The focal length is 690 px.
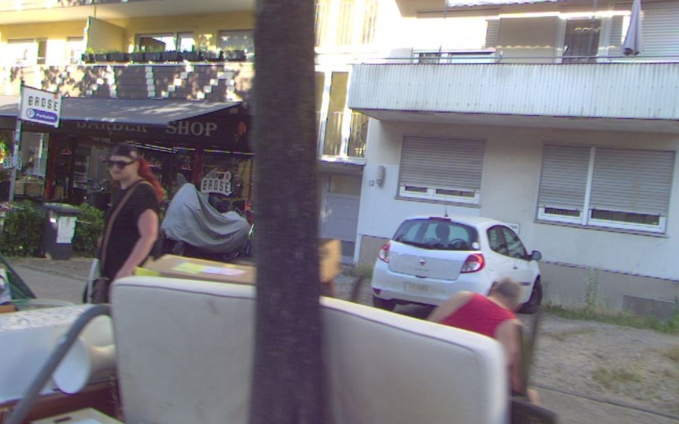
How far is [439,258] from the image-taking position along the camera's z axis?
9080 millimetres

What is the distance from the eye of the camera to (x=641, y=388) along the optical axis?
6.87m

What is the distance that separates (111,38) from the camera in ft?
67.7

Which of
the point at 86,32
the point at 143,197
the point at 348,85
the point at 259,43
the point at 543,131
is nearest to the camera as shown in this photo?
the point at 259,43

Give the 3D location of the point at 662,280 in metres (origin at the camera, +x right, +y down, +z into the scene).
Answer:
(5.97, 1.22, 12.48)

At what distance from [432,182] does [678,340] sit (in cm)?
629

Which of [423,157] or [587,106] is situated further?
[423,157]

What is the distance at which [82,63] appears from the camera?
1996 cm

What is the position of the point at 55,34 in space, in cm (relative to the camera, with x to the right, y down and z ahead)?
(-900, -543, 2283)

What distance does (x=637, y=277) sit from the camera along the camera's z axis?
12.7 m

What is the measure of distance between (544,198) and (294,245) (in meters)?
11.8

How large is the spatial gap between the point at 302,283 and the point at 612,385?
5351mm

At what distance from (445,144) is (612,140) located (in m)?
3.55

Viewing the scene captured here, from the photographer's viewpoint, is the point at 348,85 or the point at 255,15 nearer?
the point at 255,15

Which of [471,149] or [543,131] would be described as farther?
[471,149]

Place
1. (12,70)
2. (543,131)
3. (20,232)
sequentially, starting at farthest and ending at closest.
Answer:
(12,70), (543,131), (20,232)

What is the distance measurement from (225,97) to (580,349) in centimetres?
1087

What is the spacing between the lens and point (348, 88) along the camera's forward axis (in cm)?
1478

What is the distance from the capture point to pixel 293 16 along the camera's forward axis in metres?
2.93

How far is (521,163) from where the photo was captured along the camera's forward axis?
46.2ft

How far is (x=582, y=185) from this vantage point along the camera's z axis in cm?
1341

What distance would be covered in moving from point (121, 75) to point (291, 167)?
56.4 feet

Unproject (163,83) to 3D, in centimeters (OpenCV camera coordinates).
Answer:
(-440, -313, 1788)
